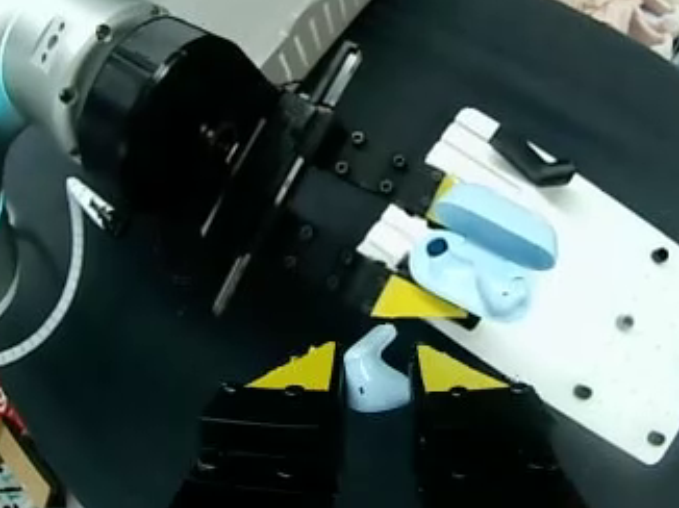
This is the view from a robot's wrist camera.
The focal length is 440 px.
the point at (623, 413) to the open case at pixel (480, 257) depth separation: 10.8 cm.
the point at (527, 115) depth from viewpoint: 32.9 cm.
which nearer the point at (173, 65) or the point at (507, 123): The point at (173, 65).
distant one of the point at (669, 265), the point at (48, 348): The point at (48, 348).
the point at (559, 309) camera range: 29.2 cm.
